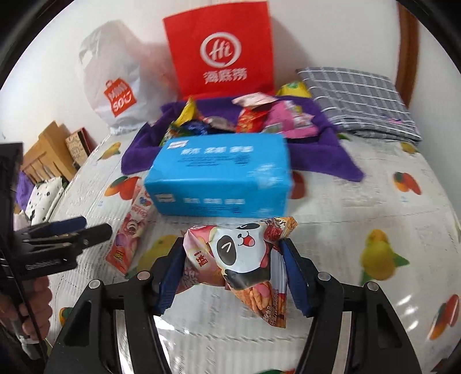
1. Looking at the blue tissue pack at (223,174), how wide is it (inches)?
4 inches
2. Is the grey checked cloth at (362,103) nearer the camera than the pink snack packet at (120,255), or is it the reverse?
the pink snack packet
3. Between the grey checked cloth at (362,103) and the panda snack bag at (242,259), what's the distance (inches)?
18 inches
